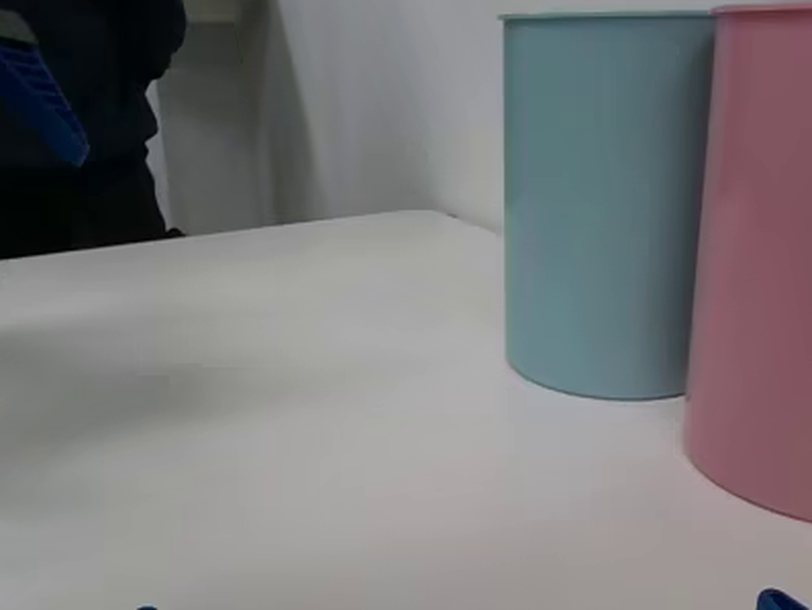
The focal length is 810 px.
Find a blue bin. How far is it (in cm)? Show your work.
Position in the image: (604, 147)
Endpoints: (609, 15), (609, 396)
Size in pixels = 396 - 15 = 381 px
Real size ≈ 21.5 cm
Distance = focal length × real size / size in pixels = 810 × 21.5 / 381 = 45.7 cm
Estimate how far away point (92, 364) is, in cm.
56.9
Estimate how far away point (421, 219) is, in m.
1.001
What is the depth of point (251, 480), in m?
0.418
